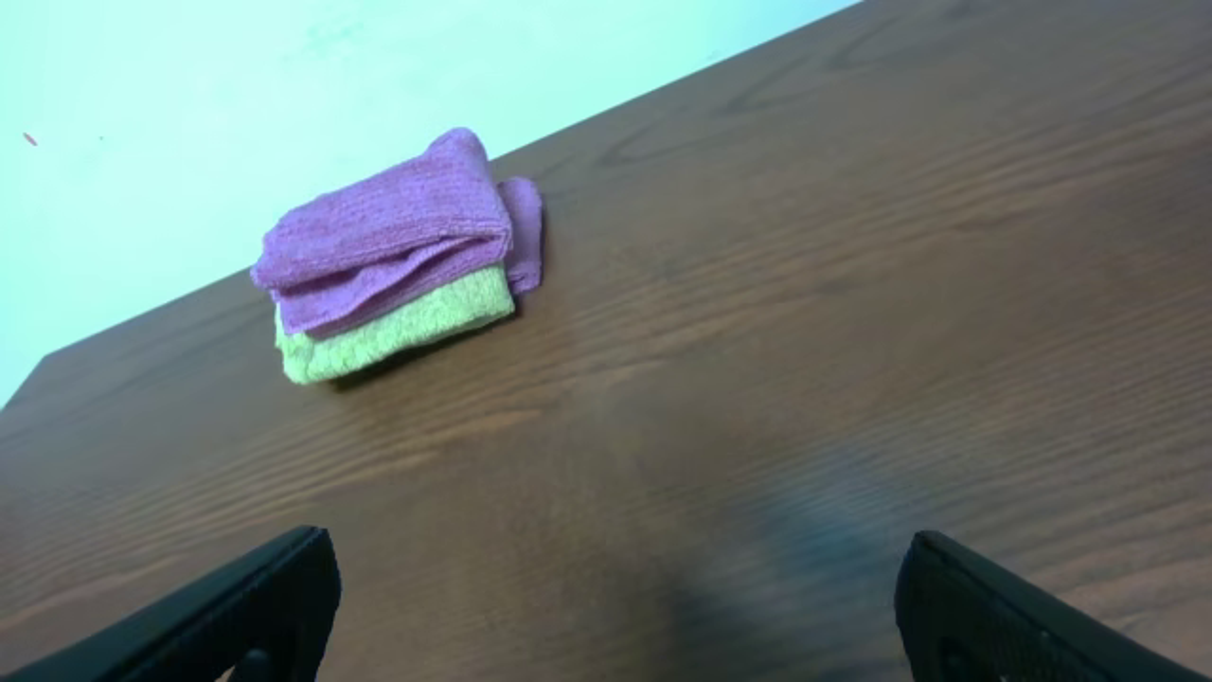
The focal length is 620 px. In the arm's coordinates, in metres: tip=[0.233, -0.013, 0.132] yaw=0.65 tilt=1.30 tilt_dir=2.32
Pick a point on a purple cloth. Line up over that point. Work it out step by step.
Purple cloth: at (398, 233)
Where the gripper would land: below the image
Error right in the image ≈ -0.150 m
Error up in the image ≈ 0.254 m
Image right, in the arm's axes = (cos(yaw), sin(yaw)) = (cos(0.65), sin(0.65)) = (0.796, 0.605)
Image up, in the arm's axes = (-sin(yaw), cos(yaw)) = (-0.605, 0.796)
Move = error right × image right + error up × image up = -0.150 × (0.796, 0.605) + 0.254 × (-0.605, 0.796) = (-0.273, 0.111) m
Goal = tip + move = (0.233, -0.013) + (-0.273, 0.111) = (-0.040, 0.098) m
Length of the move = √((-0.273)² + 0.111²) = 0.295 m
Lined up already (within 0.02 m)? 0.295 ≥ 0.02, so no
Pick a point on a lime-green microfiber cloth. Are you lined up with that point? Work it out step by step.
Lime-green microfiber cloth: at (468, 302)
Where the gripper would land: below the image
Error right in the image ≈ -0.130 m
Error up in the image ≈ 0.246 m
Image right, in the arm's axes = (cos(yaw), sin(yaw)) = (cos(0.65), sin(0.65)) = (0.796, 0.605)
Image up, in the arm's axes = (-sin(yaw), cos(yaw)) = (-0.605, 0.796)
Move = error right × image right + error up × image up = -0.130 × (0.796, 0.605) + 0.246 × (-0.605, 0.796) = (-0.252, 0.117) m
Goal = tip + move = (0.233, -0.013) + (-0.252, 0.117) = (-0.019, 0.104) m
Length of the move = √((-0.252)² + 0.117²) = 0.278 m
Lined up (within 0.02 m)? 0.278 ≥ 0.02, so no
